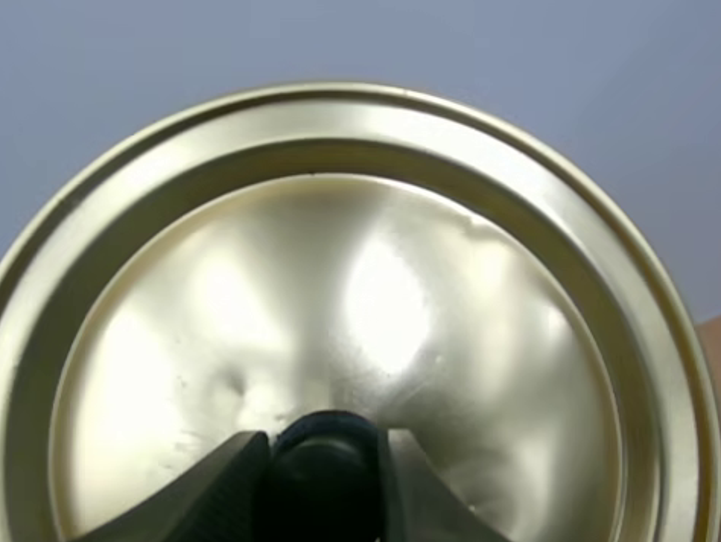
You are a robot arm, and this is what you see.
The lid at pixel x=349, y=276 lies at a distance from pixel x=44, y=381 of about 86 mm.
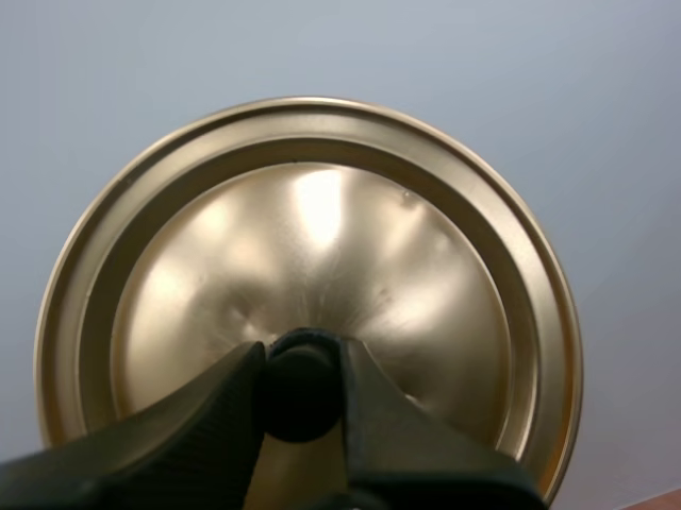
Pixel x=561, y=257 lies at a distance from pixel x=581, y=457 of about 272 mm.
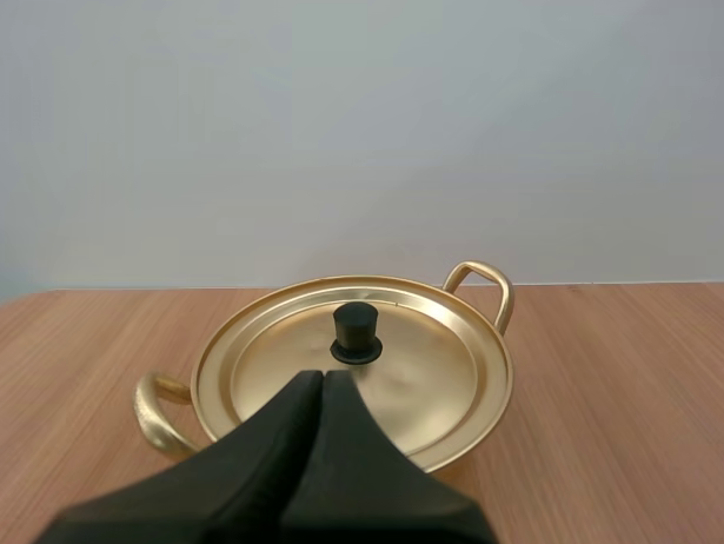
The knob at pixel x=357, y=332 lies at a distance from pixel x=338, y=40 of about 229 mm.
